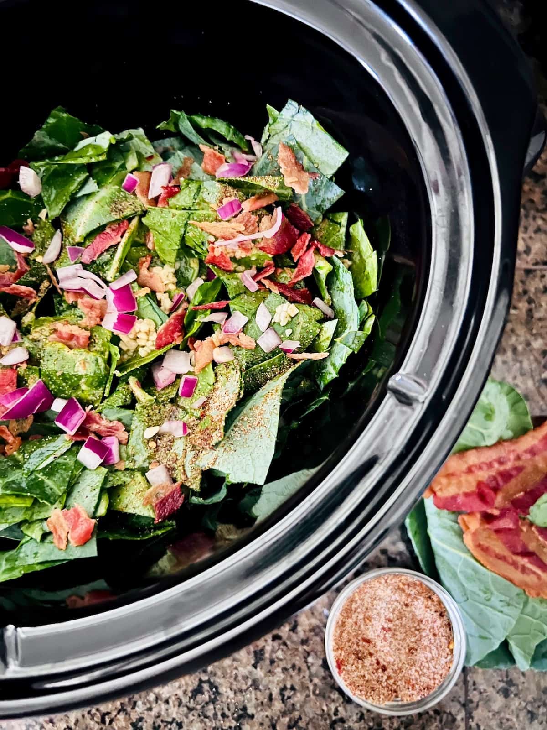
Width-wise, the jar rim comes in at 3.0 inches.
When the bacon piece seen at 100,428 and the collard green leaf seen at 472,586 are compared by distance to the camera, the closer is the bacon piece.
